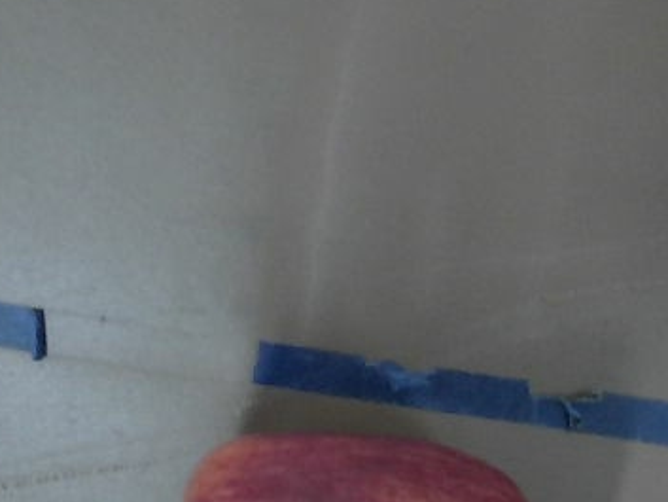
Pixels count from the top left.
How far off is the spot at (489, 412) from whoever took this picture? approx. 19.1 cm
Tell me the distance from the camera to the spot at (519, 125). approx. 18.1 cm
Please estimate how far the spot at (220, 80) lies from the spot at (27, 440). approx. 9.1 cm
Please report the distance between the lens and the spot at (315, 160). approx. 18.3 cm
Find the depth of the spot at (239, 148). approx. 18.2 cm
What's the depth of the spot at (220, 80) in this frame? approx. 18.0 cm
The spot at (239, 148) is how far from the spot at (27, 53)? approx. 4.7 cm
